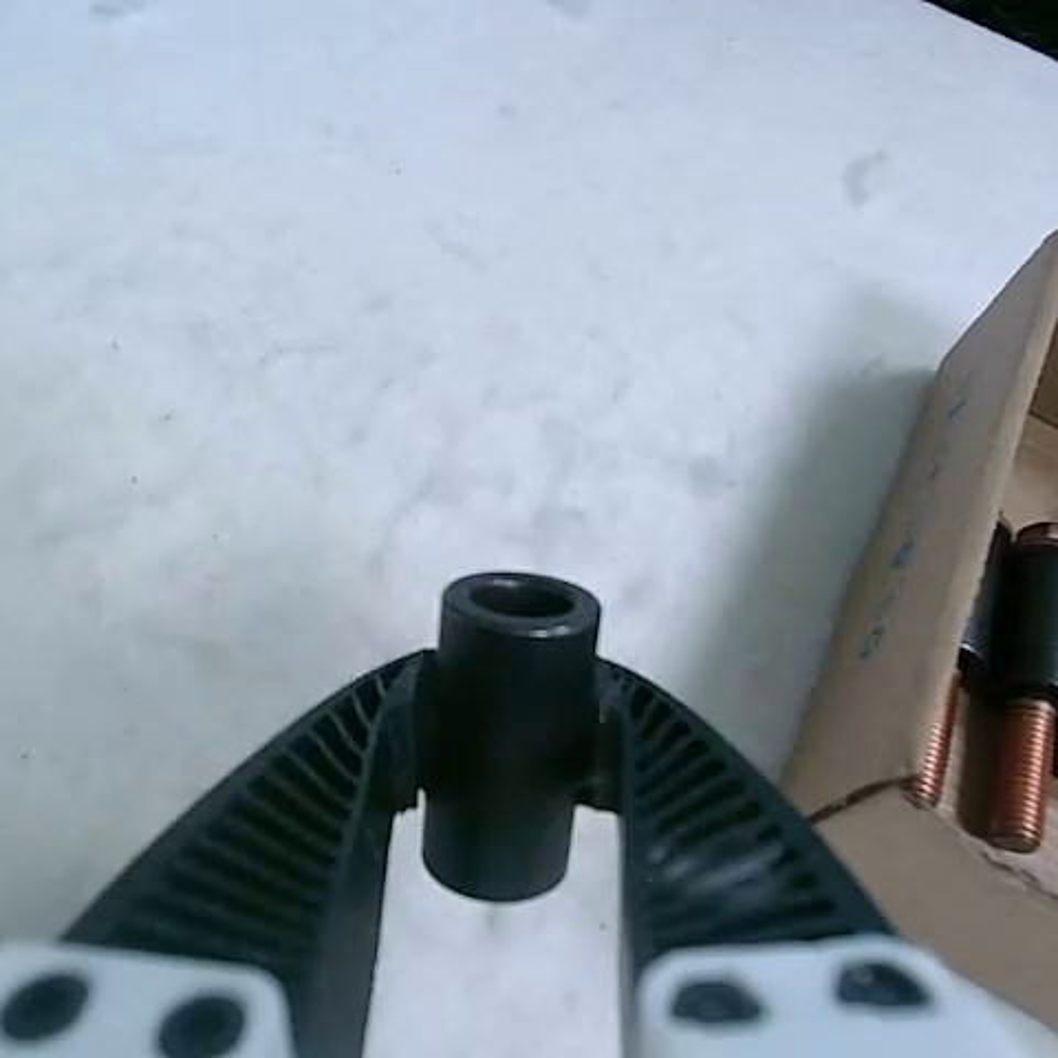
To grasp the sleeve @ <512, 772>, what opening width is needed?
=> roughly 0.8 inches
Can you estimate how long the sleeve @ <512, 772> is?
=> roughly 1.7 inches
I want the one farther from the camera, the box @ <953, 578> or the sleeve @ <512, 772>.
=> the box
